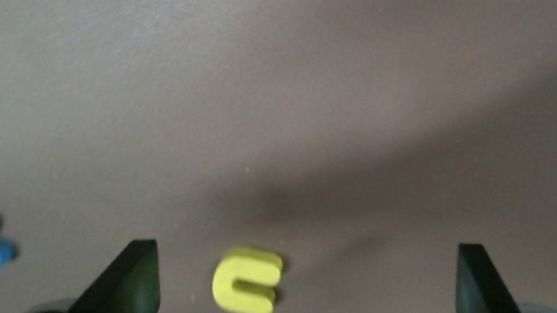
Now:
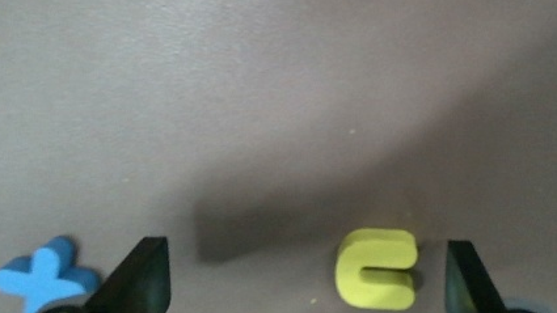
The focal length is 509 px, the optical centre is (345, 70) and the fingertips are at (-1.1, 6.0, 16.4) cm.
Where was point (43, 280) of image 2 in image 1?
out of view
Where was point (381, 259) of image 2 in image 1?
[251, 274]
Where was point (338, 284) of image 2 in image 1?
[214, 290]
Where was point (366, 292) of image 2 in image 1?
[235, 300]
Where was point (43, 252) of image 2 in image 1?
out of view
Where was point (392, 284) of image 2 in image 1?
[257, 297]
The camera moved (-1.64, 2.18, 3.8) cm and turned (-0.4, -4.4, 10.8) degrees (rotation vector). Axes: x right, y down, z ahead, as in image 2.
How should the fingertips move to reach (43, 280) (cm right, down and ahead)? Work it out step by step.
In image 1: out of view, so can't triangulate
Depth by eye ≈ 15.9 cm
Right of the camera ≈ -9.5 cm
Down from the camera ≈ 6.7 cm
From the fingertips = (right, down, depth) − fingertips = (-9.5, 6.7, 15.9) − (-1.1, 6.0, 16.4) = (-8.4, 0.7, -0.5) cm
Is that point where the fingertips would close? no
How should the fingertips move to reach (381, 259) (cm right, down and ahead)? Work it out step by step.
In image 1: (251, 274)
Lens distortion: small
Corrected for the turn = (251, 274) rotated by (0.4, 4.4, -10.8) degrees = (330, 278)
Disparity in x = 330 − 381 = -51 px
Pixels from centre = 330 − 345 = -15 px
Depth = (focal length × move right − pixels from centre × move ahead) / disparity = (509 × (-1.64) − (-15) × 3.8) / (-51) = (-834.76 − (-57)) / (-51) = -777.76 / (-51) = 15.3 cm
Right of the camera = (x − centre x) × depth / focal length = (381 − 345) × 15.3 / 509 = 1.1 cm
Down from the camera = (y − centre y) × depth / focal length = (259 − 70) × 15.3 / 509 = 5.7 cm
From the fingertips = (right, down, depth) − fingertips = (1.1, 5.7, 15.3) − (-1.1, 6.0, 16.4) = (2.2, -0.3, -1.1) cm
Is that point where the fingertips would close? maybe
